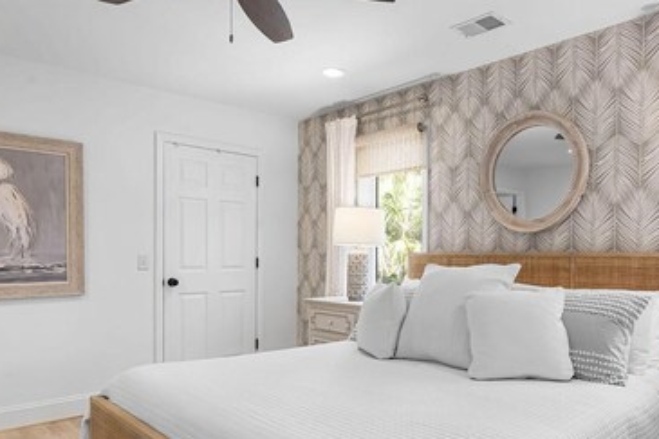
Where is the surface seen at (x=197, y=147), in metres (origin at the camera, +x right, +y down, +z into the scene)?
(-1.06, -0.59, 4.74)

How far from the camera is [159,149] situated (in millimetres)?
4533

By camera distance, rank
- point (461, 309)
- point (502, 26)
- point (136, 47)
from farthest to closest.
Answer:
point (136, 47) → point (502, 26) → point (461, 309)

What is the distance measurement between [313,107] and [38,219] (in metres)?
2.26

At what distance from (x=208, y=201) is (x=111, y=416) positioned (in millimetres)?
2624

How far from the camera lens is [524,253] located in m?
3.13

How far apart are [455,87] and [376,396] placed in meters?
2.57

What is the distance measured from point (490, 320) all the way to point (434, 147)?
6.53 ft

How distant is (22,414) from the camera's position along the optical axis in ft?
12.7

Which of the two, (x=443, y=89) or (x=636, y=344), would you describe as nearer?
(x=636, y=344)

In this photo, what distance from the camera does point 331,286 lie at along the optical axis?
15.2 ft

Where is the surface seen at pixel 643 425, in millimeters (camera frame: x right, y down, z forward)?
(1137, 746, 1743)

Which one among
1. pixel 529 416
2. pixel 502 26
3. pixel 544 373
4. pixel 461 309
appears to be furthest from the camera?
pixel 502 26

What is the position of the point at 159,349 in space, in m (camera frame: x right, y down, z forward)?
(-1.33, 1.05, 4.46)

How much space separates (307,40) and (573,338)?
2300 millimetres

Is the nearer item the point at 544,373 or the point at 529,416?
the point at 529,416

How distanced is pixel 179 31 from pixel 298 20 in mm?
746

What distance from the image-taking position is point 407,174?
433 cm

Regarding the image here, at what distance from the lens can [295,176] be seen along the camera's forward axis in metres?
5.32

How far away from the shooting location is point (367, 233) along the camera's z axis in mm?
3989

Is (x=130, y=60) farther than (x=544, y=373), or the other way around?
(x=130, y=60)

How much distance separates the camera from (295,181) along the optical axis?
532 cm

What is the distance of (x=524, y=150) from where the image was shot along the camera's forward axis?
326 cm
